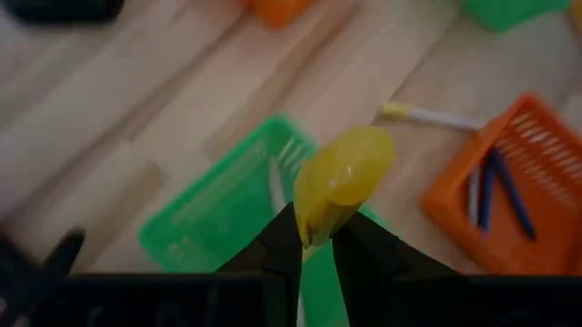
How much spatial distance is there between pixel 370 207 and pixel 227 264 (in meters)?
0.20

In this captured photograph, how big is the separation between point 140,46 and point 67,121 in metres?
0.08

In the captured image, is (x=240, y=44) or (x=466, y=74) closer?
(x=240, y=44)

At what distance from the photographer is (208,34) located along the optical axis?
0.782ft

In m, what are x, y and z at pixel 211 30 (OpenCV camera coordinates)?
(-0.066, -0.111, 0.239)

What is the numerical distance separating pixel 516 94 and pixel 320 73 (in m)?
0.20

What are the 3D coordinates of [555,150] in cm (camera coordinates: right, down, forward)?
(20.6, -1.2, 22.9)

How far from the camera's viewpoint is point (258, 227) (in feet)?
0.73

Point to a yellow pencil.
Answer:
(338,182)

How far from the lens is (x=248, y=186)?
225 millimetres

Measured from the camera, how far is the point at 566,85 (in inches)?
11.60

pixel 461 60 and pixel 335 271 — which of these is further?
pixel 461 60

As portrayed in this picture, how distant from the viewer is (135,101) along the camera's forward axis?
222mm

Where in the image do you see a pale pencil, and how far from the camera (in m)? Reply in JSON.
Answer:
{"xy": [275, 184], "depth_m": 0.226}

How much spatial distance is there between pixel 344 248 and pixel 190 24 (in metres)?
0.23

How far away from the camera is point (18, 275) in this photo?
184 millimetres

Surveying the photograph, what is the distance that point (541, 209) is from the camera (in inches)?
10.21

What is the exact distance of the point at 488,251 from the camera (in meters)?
0.20

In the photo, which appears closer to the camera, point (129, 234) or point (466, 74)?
point (129, 234)
